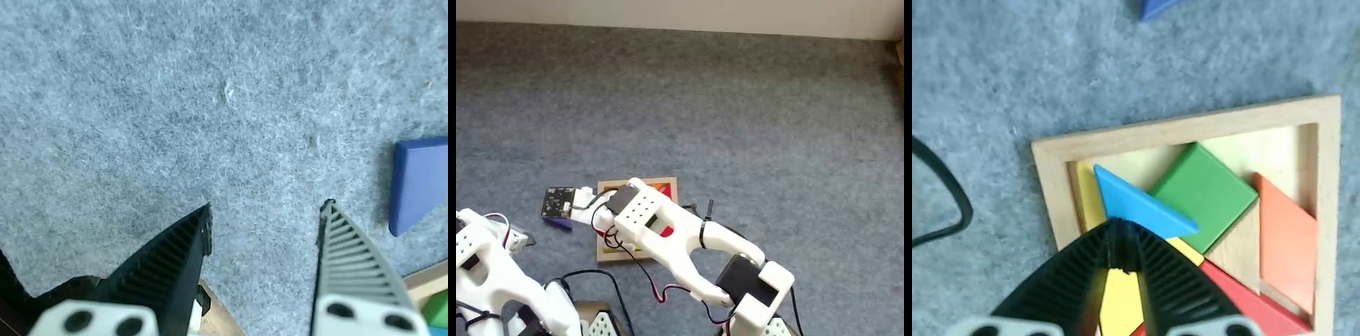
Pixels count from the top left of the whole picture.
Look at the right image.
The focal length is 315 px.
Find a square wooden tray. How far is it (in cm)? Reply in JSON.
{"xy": [1193, 130], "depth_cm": 12.0}
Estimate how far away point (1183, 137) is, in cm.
12.1
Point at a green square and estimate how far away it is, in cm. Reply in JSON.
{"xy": [1206, 192], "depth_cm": 12.6}
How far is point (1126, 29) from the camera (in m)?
0.12
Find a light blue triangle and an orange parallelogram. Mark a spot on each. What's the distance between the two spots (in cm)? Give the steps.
Light blue triangle: pixel (1136, 199), depth: about 11.7 cm
Orange parallelogram: pixel (1286, 237), depth: about 13.5 cm
Offset in the image plane: about 6.6 cm
Depth offset = 13.5 - 11.7 = 1.8 cm
Straight-line distance = sqrt(offset in the image plane^2 + depth offset^2) = sqrt(6.6^2 + 1.8^2) = 6.8 cm
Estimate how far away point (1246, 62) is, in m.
0.12
